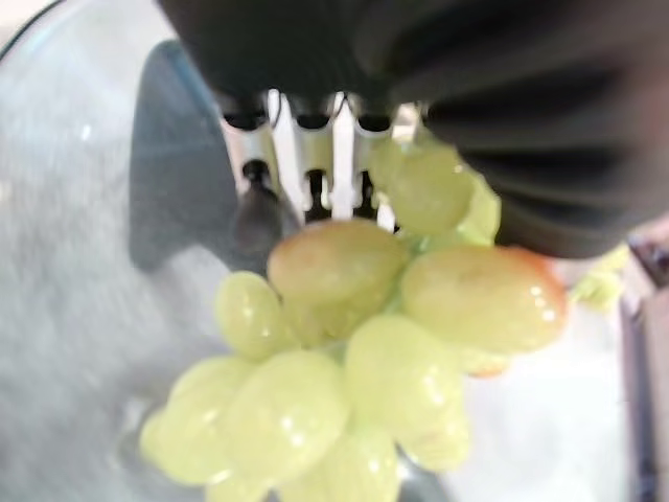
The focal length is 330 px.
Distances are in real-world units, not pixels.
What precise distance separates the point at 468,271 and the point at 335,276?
0.111ft

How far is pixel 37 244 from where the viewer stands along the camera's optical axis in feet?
0.529

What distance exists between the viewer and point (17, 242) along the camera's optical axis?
0.158 meters

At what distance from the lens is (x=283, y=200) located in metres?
0.232

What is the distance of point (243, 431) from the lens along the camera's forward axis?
0.070 meters

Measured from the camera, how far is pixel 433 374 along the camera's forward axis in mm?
69

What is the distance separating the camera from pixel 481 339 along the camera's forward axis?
0.072 metres

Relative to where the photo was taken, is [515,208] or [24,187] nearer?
[515,208]

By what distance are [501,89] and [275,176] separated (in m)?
0.083

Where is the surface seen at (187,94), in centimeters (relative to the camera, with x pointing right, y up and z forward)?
(-11.3, 12.9, 23.6)

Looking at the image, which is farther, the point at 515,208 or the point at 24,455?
the point at 24,455

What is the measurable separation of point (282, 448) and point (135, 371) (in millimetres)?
127

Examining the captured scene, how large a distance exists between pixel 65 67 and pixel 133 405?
225 mm

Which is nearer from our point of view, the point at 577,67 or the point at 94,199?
the point at 577,67

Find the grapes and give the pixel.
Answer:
[355,356]

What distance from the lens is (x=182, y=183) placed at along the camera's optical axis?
22.0 cm

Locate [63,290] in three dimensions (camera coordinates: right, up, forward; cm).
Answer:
(-14.0, -0.9, 16.2)

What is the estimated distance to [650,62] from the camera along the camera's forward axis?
39mm
